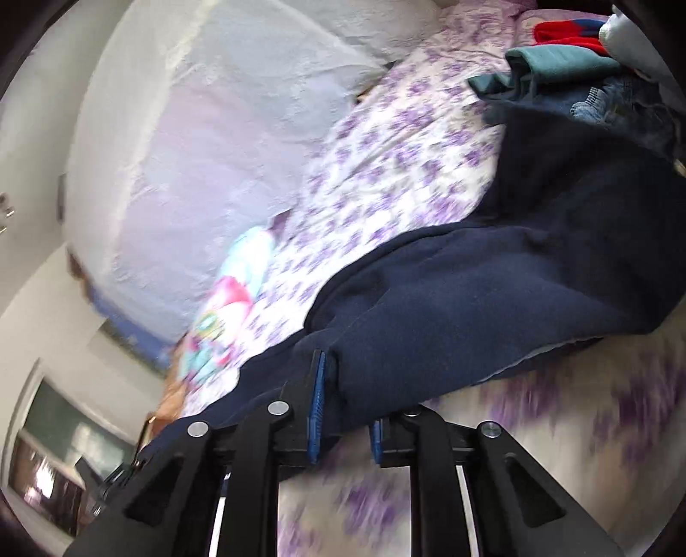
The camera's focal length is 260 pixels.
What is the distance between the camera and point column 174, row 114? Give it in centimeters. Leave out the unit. 53.2
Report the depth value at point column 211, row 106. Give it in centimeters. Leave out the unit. 52.5
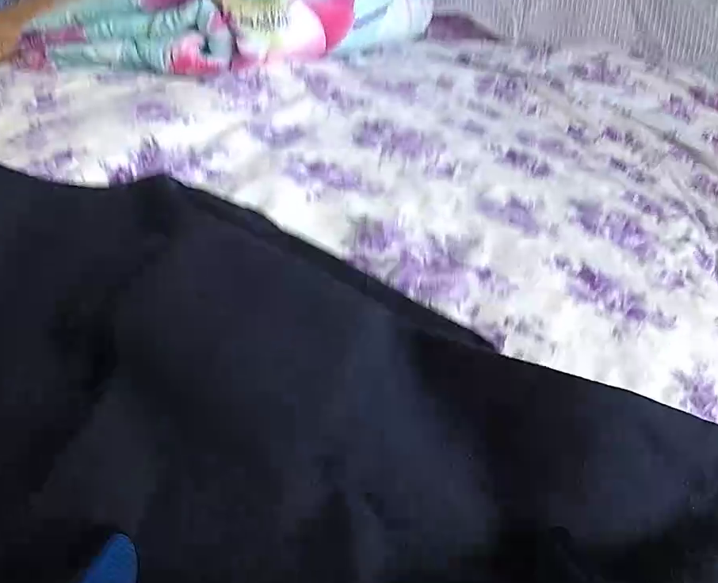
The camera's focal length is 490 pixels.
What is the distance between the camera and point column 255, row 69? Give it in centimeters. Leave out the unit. 40.9
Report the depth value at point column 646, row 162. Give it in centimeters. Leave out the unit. 44.1
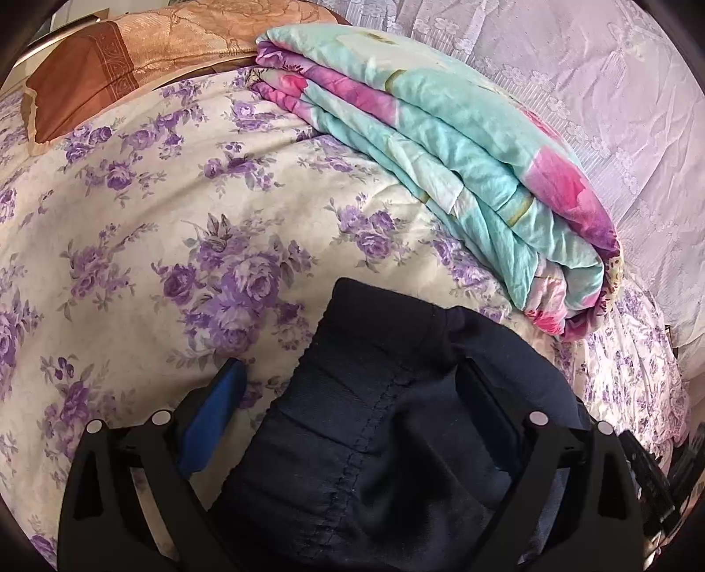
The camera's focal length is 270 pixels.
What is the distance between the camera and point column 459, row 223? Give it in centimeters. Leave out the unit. 19.5
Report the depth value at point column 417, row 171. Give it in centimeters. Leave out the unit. 19.1
